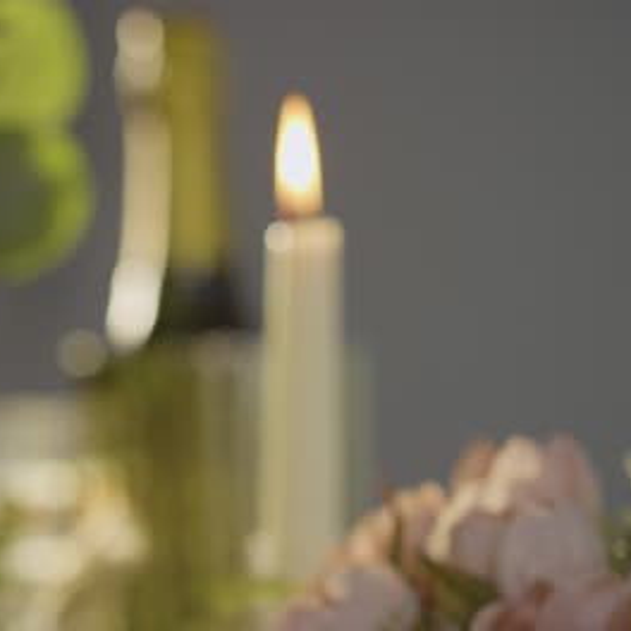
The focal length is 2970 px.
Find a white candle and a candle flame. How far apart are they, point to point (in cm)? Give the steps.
White candle: at (302, 364), depth ≈ 83.2 cm
Candle flame: at (297, 161), depth ≈ 84.7 cm
Gap across the image ≈ 5.8 cm
Depth gap = 84.7 − 83.2 = 1.5 cm
Straight-line distance = √(gap across the image² + depth gap²) = √(5.8² + 1.5²) = 6.0 cm
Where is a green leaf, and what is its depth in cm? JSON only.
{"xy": [27, 199], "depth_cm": 102.8}
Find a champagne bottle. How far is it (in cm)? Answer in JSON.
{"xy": [170, 185], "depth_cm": 113.8}
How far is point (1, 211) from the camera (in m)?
1.020
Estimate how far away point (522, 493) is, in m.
0.691
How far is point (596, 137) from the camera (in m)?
1.534
